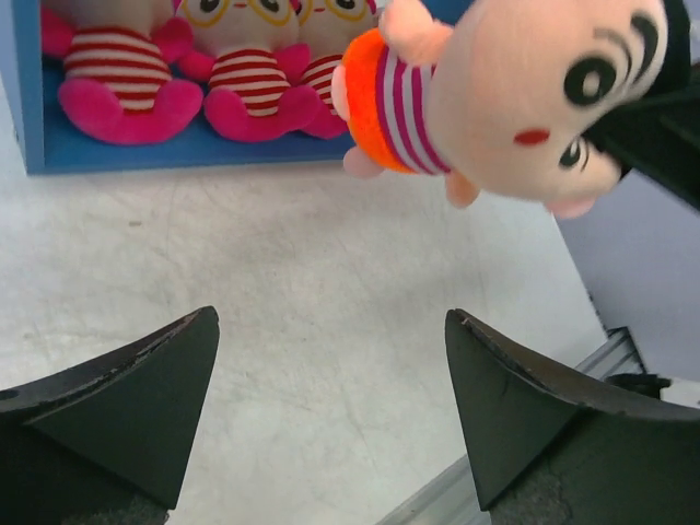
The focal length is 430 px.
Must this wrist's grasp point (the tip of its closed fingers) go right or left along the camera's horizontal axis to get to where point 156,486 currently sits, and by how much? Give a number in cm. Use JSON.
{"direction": "left", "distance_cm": 4.1}

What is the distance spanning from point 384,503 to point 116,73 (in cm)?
46.2

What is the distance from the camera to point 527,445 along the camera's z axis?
0.082 metres

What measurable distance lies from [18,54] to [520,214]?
705 millimetres

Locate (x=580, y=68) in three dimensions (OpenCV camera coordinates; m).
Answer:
(0.092, -0.079, 0.169)

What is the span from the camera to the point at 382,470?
0.442m

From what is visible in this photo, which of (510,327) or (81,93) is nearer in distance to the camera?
(81,93)

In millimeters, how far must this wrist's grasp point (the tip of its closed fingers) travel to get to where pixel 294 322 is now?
300

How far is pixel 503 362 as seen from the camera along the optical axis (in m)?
0.095

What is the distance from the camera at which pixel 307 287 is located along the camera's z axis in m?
0.464

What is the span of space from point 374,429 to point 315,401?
0.076 metres

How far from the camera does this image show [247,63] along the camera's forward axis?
0.413 metres

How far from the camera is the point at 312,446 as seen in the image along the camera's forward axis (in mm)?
410

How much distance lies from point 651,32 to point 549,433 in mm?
174

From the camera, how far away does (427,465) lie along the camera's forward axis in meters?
0.474

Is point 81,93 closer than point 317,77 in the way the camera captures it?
Yes

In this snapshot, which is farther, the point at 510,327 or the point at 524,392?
the point at 510,327

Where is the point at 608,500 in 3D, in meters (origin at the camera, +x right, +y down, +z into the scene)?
(0.038, 0.033, 0.061)

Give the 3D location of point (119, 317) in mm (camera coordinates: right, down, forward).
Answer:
(-189, 42, 355)

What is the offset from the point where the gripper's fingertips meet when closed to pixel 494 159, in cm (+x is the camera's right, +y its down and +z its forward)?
(7.6, -6.9, 5.8)

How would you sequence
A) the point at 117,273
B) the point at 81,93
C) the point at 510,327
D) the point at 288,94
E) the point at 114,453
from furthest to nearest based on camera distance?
the point at 510,327
the point at 288,94
the point at 117,273
the point at 81,93
the point at 114,453

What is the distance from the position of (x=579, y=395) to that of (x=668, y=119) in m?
0.200

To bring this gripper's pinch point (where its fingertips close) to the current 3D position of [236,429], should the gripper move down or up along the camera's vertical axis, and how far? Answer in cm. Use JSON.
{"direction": "down", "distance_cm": 12.5}

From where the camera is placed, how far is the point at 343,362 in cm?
45.9

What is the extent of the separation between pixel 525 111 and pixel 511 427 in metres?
0.143

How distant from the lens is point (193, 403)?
125 millimetres

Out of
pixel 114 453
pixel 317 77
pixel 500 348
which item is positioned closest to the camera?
pixel 114 453
